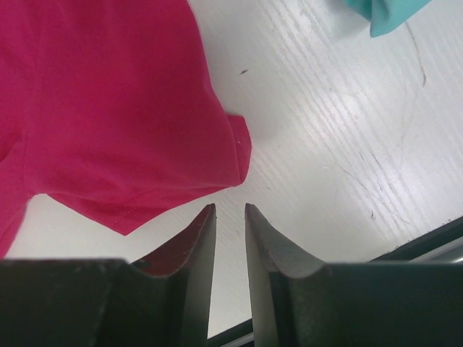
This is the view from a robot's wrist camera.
left or right for the teal shirt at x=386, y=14
Answer:
The side of the gripper that the teal shirt is on is the right.
What is the depth value of the teal shirt?
Answer:
In camera coordinates, the teal shirt has a depth of 119 mm.
Which way to the crimson cloth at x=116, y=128 from the tool tip, left or right?
Answer:
To line up with the crimson cloth, the gripper must shift left.
What's the approach-axis offset to the crimson cloth from the fingertips?
Answer:
The crimson cloth lies ahead of the gripper tips, along the gripper axis, by 59 mm.
